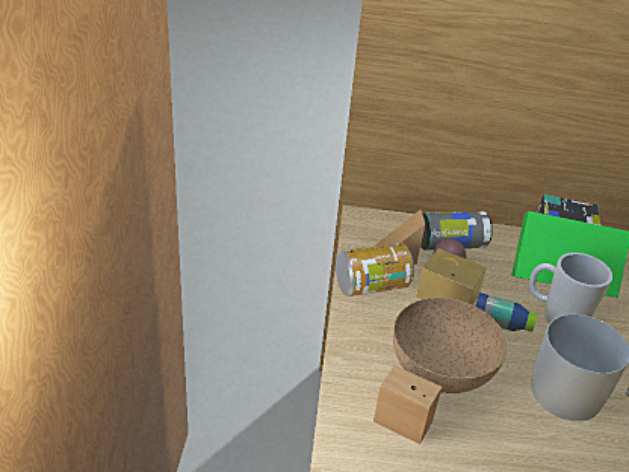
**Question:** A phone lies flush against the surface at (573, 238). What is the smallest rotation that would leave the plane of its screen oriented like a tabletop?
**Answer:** 53°

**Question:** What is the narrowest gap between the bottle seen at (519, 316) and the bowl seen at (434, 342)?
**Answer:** 3.5 centimeters

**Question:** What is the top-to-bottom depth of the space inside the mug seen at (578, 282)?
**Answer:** 9.9 centimeters

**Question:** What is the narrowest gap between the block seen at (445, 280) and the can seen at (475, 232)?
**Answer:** 5.2 centimeters

